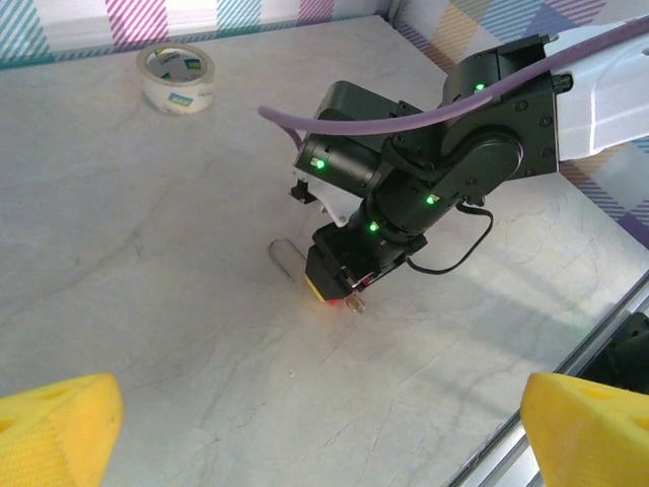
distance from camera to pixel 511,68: 237 mm
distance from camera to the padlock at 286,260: 460 mm
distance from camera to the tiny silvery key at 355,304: 445 mm
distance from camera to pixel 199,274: 426 mm
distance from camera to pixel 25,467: 65 mm
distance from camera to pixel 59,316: 370 mm
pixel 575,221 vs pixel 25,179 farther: Pixel 575,221
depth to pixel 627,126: 215 mm
